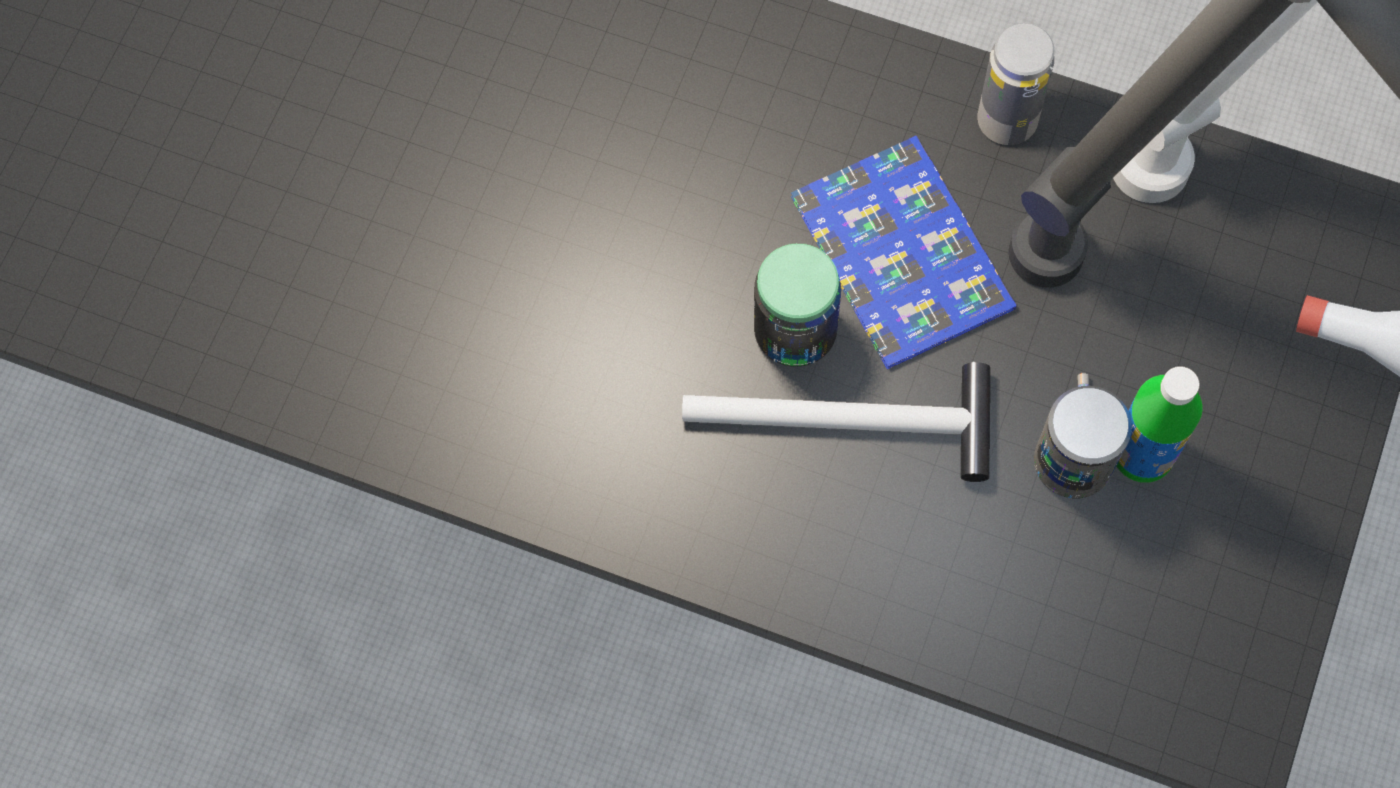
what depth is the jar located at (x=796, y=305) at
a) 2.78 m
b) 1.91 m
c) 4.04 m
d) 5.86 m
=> b
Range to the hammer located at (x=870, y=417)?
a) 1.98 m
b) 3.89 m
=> a
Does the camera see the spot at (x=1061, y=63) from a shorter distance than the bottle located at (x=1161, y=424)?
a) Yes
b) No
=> b
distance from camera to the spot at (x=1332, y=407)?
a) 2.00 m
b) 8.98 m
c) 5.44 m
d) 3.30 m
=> a
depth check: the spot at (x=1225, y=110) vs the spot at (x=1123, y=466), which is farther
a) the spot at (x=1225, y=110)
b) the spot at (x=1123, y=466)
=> a
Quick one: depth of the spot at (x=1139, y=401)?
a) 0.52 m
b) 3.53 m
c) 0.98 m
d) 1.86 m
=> d
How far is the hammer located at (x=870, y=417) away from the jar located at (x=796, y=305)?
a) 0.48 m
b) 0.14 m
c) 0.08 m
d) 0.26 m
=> b
